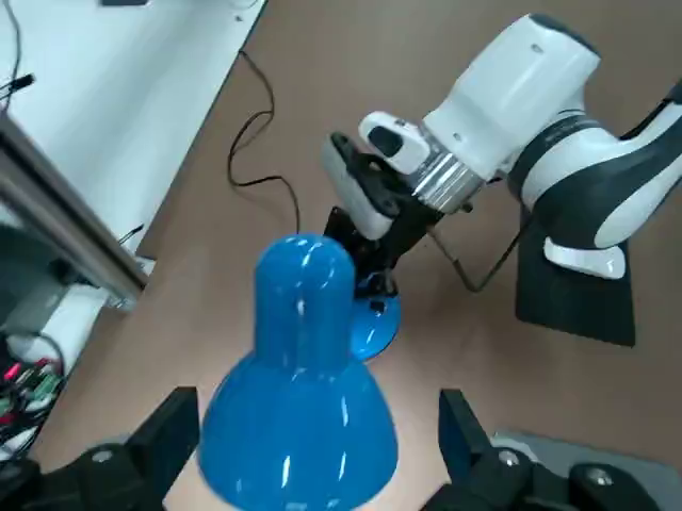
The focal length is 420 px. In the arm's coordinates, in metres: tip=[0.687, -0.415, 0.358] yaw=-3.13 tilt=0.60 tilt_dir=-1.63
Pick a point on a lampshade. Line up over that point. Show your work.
Lampshade: at (298, 394)
Spot straight below the gripper: (321, 395)
Error right in the picture ≈ -0.007 m
Error up in the picture ≈ -0.002 m
Picture right, in the arm's axes = (cos(yaw), sin(yaw)) = (cos(-3.13), sin(-3.13)) = (-1.000, -0.012)
Picture up, in the arm's axes = (-sin(yaw), cos(yaw)) = (0.012, -1.000)
Move = error right × picture right + error up × picture up = -0.007 × (-1.000, -0.012) + (-0.002) × (0.012, -1.000) = (0.007, 0.002) m
New position = tip + move = (0.687, -0.415) + (0.007, 0.002) = (0.694, -0.413) m
Length of the move = √(0.007² + 0.002²) = 0.007 m
Lined up before the move (within 0.02 m)? 0.007 < 0.02, so yes
